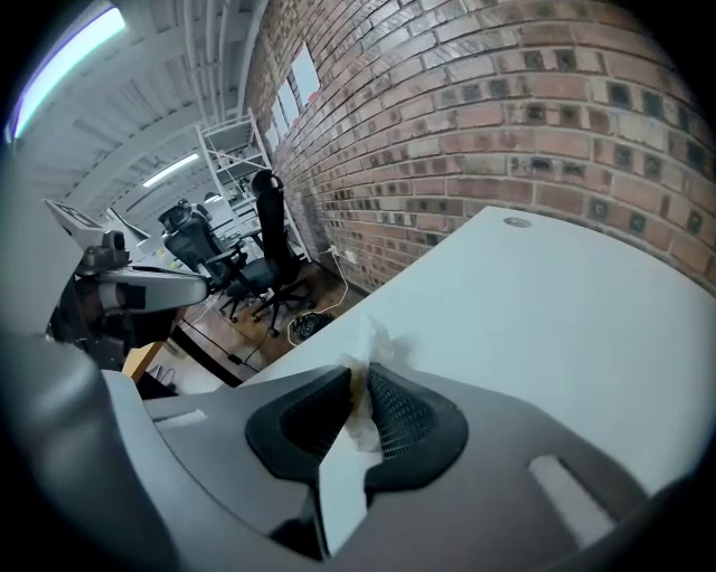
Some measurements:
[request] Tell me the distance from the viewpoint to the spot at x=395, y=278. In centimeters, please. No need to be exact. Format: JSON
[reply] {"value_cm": 21}
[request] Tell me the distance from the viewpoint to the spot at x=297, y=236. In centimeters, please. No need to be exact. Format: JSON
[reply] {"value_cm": 205}
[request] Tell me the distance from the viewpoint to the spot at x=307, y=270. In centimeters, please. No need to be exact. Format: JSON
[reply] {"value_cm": 205}
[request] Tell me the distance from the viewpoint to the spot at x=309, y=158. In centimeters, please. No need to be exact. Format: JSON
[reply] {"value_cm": 91}
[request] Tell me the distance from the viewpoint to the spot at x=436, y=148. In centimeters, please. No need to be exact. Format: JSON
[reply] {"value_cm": 37}
